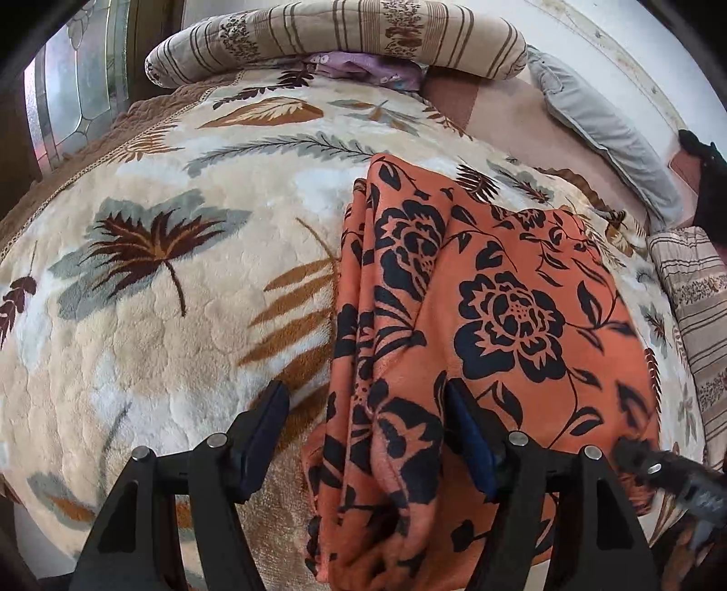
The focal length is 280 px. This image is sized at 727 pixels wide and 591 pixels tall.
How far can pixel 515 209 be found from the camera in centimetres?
30.4

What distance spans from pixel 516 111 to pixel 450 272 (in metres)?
0.567

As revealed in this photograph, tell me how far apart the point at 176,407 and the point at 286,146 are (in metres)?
0.261

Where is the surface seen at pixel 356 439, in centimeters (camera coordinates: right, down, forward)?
(-0.2, 4.3, 8.7)

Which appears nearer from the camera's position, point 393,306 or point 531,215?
point 393,306

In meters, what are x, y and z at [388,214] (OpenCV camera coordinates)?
(0.013, -0.049, 0.133)

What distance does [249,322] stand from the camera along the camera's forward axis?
5.26 inches

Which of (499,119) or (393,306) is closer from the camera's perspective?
(393,306)

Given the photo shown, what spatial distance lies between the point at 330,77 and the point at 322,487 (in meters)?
0.576

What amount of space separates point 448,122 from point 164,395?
587 millimetres

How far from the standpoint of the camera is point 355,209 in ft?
0.555

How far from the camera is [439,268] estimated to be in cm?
13.3

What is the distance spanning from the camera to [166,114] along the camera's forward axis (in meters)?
0.266

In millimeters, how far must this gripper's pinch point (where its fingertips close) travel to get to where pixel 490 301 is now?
76

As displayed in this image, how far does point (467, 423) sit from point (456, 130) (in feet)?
1.802

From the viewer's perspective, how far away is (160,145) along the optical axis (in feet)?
0.716

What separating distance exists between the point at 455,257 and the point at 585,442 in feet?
0.397

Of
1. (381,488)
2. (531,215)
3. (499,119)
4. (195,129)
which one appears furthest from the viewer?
(499,119)

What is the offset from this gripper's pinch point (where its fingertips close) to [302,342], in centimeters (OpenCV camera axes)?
(-2.9, -2.0, 0.5)

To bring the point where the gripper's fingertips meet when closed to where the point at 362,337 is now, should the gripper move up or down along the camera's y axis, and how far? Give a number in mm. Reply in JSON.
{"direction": "up", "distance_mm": 25}

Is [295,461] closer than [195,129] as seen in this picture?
Yes

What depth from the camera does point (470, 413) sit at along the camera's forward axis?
0.086 m

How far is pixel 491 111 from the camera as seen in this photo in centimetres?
42.3

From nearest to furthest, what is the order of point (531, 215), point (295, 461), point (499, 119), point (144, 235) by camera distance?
point (295, 461) < point (144, 235) < point (531, 215) < point (499, 119)

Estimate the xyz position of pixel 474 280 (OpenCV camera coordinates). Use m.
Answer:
(0.057, -0.016, 0.135)

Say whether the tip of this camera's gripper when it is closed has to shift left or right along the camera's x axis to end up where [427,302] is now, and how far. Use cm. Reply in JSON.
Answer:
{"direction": "right", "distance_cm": 2.8}

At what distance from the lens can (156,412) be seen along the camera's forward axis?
95 mm
